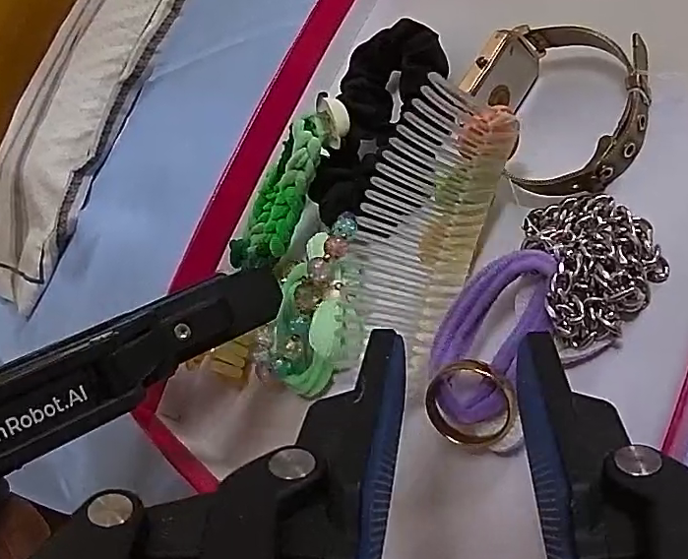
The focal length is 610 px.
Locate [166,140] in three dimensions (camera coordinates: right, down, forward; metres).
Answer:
(-0.131, -0.097, 0.422)

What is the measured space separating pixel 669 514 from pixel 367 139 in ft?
0.575

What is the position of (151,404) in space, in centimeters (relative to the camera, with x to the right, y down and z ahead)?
(-8.7, 5.7, 25.9)

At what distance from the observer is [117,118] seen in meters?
0.529

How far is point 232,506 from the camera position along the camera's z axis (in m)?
0.078

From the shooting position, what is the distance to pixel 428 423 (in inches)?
6.87

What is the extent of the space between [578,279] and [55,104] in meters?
0.546

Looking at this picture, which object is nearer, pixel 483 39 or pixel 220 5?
pixel 483 39

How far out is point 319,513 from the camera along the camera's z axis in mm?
81

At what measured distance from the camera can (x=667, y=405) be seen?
0.126m

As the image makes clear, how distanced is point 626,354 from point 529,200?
6.0 centimetres

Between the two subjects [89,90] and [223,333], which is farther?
[89,90]

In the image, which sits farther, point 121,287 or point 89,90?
point 89,90

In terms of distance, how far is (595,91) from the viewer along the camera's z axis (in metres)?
0.172

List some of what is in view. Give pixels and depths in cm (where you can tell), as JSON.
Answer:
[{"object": "watch", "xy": [593, 105], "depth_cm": 17.1}, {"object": "silver chain", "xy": [593, 263]}, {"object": "gold ring", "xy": [470, 402]}, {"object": "clear comb", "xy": [425, 205]}]

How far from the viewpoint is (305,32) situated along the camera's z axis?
274 millimetres

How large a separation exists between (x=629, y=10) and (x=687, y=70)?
37 millimetres

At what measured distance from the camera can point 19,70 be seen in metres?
0.808
